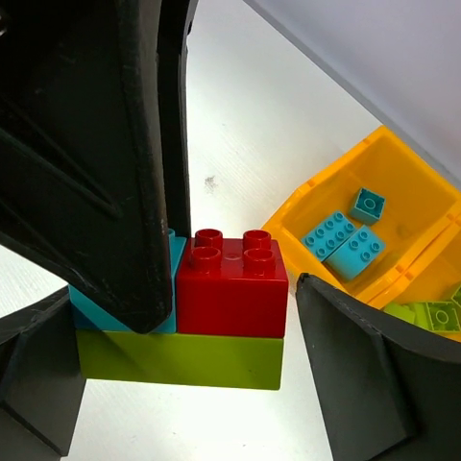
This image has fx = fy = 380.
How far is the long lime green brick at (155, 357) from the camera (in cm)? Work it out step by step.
Real size ~ 6.4 cm
Opposite edges: (79, 354), (281, 364)
Apparent size = sqrt((281 - 79)**2 + (364 - 354)**2) = 202 px
Depth = focal length * real size / apparent size = 380 * 6.4 / 202 = 12.0 cm
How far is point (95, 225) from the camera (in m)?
0.092
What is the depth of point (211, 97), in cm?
49.8
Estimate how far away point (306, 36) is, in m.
0.573
